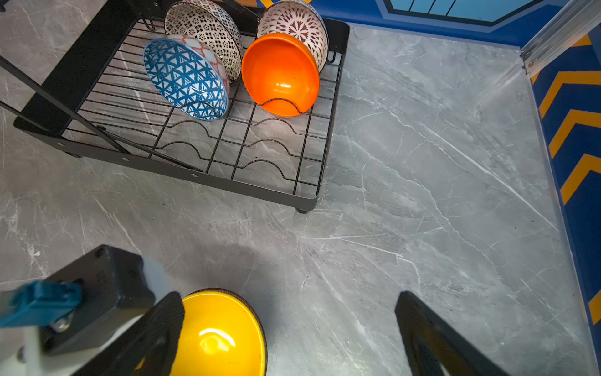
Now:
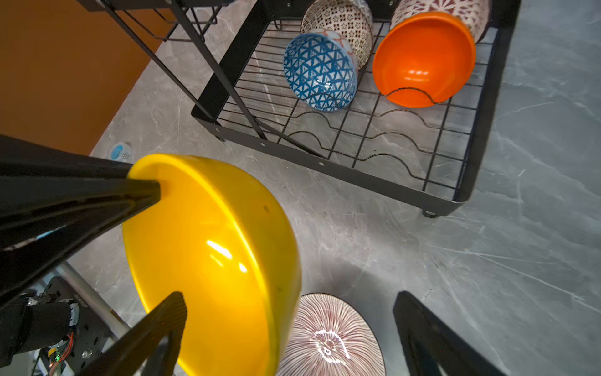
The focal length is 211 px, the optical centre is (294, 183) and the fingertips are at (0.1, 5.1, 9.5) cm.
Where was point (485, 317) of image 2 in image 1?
[346, 288]
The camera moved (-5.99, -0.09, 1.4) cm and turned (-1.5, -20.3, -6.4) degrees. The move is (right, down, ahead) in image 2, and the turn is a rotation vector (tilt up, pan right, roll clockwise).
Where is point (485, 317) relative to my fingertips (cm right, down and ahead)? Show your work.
Match in image 1: (346, 288)
Lens distortion: small
Without the rotation = (346, 288) rotated by (1.5, 20.3, 6.4) degrees = (421, 308)
Parallax in x = 421 - 485 = -64 px
Pixels from centre = 421 - 294 = 127 px
Depth = (focal length * move right - pixels from centre * move ahead) / parallax = (211 * (-5.99) - 127 * 1.4) / (-64) = (-1263.89 - 177.8) / (-64) = -1441.69 / (-64) = 22.5 cm
Right of the camera ≈ 20.5 cm
Down from the camera ≈ 13.3 cm
From the fingertips = (right, down, depth) - fingertips = (20.5, 13.3, 22.5) - (0.1, 5.1, 9.5) = (20.4, 8.2, 13.0) cm
If I closed now, would that point be between the fingertips? no
